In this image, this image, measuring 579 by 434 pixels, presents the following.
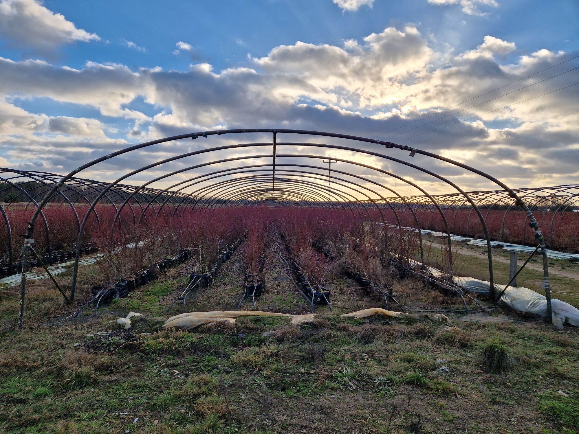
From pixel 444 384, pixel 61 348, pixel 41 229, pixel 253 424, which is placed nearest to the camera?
pixel 253 424

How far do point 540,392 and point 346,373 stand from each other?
5.97 feet

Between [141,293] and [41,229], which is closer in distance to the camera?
[141,293]

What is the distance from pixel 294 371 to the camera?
11.0ft

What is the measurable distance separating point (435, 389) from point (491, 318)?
2933mm

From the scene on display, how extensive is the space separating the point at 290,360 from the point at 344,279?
478 centimetres

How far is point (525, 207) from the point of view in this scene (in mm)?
5289

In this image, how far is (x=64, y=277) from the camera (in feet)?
24.5

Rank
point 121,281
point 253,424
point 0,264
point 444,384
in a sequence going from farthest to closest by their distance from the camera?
point 0,264 → point 121,281 → point 444,384 → point 253,424

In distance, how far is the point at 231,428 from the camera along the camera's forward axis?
2.48 meters

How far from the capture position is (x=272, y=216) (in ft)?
73.4

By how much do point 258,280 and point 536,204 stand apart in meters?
15.6

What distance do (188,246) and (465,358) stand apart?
726 cm

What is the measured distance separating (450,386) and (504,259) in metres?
9.39

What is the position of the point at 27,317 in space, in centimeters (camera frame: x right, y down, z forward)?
(-399, 153, 495)

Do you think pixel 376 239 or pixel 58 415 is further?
pixel 376 239

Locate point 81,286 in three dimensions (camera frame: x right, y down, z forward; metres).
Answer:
(-4.29, 1.43, 6.69)

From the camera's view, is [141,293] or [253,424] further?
[141,293]

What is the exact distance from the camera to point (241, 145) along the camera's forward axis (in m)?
6.17

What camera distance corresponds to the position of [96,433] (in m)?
2.39

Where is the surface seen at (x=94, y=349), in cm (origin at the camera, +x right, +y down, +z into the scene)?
(-228, 155, 379)

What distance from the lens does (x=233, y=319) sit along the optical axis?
180 inches

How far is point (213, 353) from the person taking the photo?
3.75m
